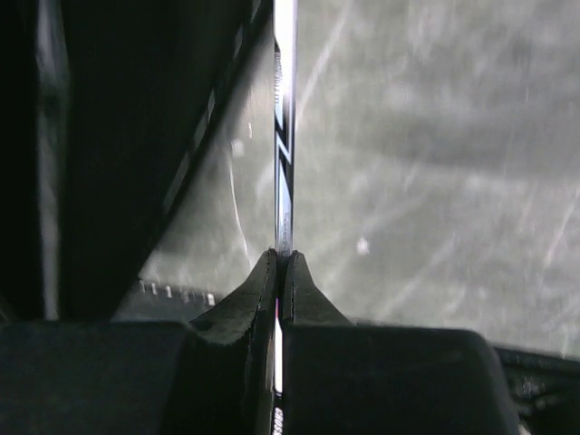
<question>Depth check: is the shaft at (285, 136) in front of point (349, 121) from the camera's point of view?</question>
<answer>Yes.</answer>
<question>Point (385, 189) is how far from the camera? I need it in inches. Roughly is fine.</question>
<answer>Roughly 9 in.</answer>
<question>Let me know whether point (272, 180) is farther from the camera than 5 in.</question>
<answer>Yes.</answer>
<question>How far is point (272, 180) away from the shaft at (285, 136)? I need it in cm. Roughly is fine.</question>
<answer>Roughly 12 cm.</answer>
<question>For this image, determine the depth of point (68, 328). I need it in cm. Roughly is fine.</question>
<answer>Roughly 3 cm.</answer>
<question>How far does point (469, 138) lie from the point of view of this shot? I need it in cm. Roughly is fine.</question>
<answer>Roughly 20 cm.</answer>
